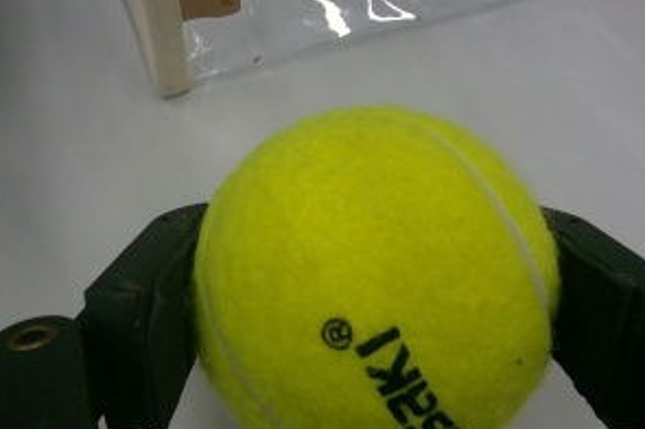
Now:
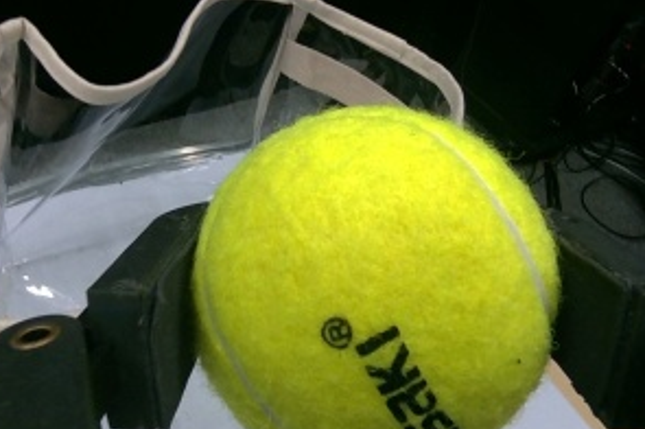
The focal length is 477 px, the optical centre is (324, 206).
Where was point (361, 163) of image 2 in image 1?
moved
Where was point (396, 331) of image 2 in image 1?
moved
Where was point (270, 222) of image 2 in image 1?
moved
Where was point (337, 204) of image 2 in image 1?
moved
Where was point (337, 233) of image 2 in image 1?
moved
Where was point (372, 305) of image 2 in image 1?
moved
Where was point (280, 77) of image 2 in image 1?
out of view
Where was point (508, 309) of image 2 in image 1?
moved
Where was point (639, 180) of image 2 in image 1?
out of view
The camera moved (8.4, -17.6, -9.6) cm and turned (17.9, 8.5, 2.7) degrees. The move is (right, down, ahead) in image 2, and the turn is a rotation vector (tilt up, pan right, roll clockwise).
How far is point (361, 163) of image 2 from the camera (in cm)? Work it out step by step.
Match in image 1: it moved, so can't triangulate
Depth by eye ≈ 7.2 cm
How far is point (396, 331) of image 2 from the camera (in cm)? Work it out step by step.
Match in image 1: it moved, so can't triangulate
Depth by eye ≈ 6.7 cm
